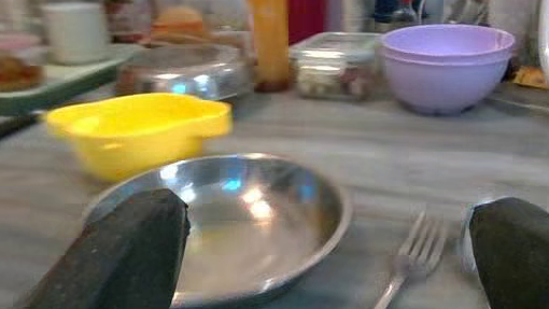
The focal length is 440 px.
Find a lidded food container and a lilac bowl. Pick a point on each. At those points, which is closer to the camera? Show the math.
Lidded food container: at (338, 60), depth ≈ 50.3 cm
Lilac bowl: at (447, 68), depth ≈ 42.9 cm
Comparison: 42.9 < 50.3
Closer to the camera: lilac bowl
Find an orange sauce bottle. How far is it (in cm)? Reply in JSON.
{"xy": [267, 22], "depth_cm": 53.8}
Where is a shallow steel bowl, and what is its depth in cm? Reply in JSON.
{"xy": [230, 219], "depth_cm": 29.0}
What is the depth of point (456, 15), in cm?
64.1
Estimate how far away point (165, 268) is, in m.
0.085
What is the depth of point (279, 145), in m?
0.418
